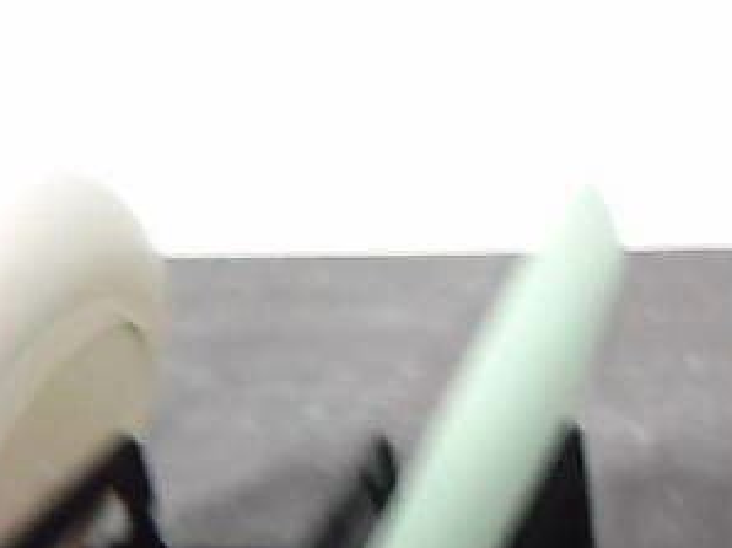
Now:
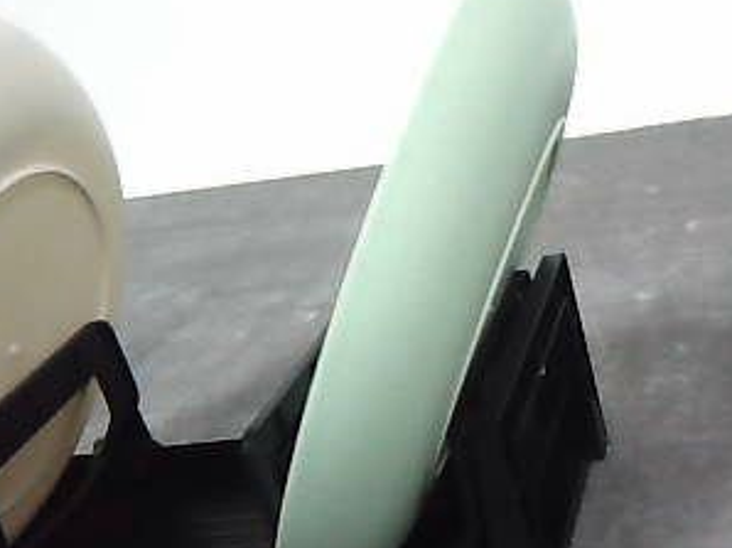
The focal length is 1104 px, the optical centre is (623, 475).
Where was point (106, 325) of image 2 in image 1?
[135, 443]
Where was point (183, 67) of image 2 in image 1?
[218, 149]
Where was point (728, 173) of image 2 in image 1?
[731, 313]
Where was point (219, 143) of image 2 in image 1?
[245, 223]
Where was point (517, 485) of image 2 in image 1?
out of view
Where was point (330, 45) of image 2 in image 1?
[363, 145]
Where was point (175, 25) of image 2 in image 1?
[216, 110]
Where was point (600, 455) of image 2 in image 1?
out of view
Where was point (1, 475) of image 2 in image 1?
out of view
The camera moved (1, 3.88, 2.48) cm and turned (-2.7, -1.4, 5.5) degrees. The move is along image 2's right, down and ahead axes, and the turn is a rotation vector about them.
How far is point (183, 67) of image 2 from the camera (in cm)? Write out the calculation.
Same point in image 1: (218, 149)
Lens distortion: small
Corrected for the turn = (218, 149) rotated by (2.7, 1.4, -5.5) degrees = (211, 134)
Parallax in y = 134 - 67 = 67 px
Pixels from centre = 134 - 475 = -341 px
Depth = (focal length * move down - pixels from centre * move ahead) / parallax = (1104 * 3.88 - (-341) * 2.48) / 67 = (4283.52 - (-845.68)) / 67 = 5129.2 / 67 = 76.6 cm
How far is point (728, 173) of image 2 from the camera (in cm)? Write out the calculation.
Same point in image 1: (731, 313)
Lens distortion: small
Corrected for the turn = (731, 313) rotated by (2.7, 1.4, -5.5) degrees = (741, 248)
Parallax in y = 248 - 173 = 75 px
Pixels from centre = 248 - 475 = -227 px
Depth = (focal length * move down - pixels from centre * move ahead) / parallax = (1104 * 3.88 - (-227) * 2.48) / 75 = (4283.52 - (-562.96)) / 75 = 4846.48 / 75 = 64.6 cm
